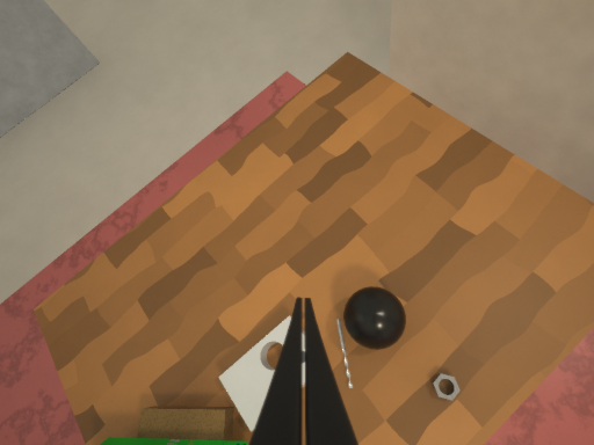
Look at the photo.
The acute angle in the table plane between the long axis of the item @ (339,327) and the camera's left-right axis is 82 deg.
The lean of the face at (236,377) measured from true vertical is 90 deg.
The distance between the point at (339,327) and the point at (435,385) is 9.8cm.
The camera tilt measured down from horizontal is 64 deg.
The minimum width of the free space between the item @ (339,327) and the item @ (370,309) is 1.4cm.
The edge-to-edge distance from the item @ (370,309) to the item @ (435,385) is 4.6cm.
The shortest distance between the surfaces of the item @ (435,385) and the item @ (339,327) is 7.1cm.
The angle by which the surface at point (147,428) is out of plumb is 90 deg.
